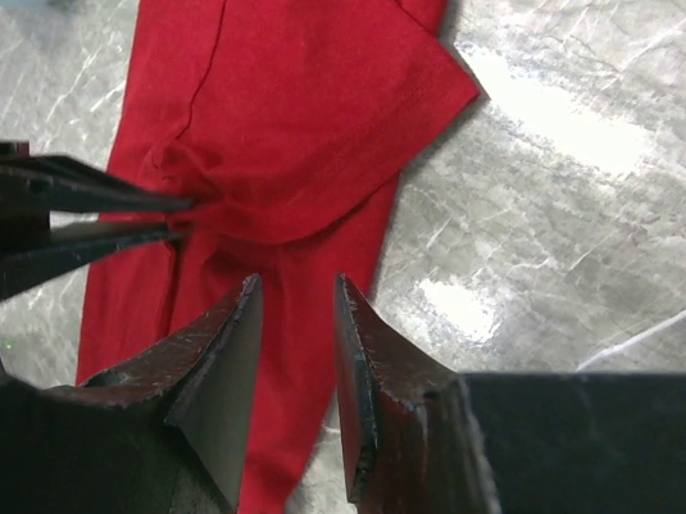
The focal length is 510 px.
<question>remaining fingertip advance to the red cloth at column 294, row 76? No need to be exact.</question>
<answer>Around 6 inches.</answer>
